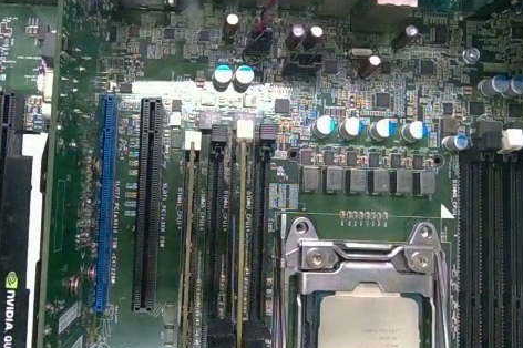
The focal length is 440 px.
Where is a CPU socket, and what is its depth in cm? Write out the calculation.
Position in the image: (366, 333)
Edge pixels: (280, 305), (445, 311)
Size in pixels = sqrt((445 - 280)**2 + (311 - 305)**2) = 165 px
Real size ~ 7.3 cm
Distance from the camera = focal length * real size / size in pixels = 440 * 7.3 / 165 = 19.5 cm
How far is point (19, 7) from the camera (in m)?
0.196
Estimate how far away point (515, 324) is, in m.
0.191
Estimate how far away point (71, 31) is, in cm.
13.2
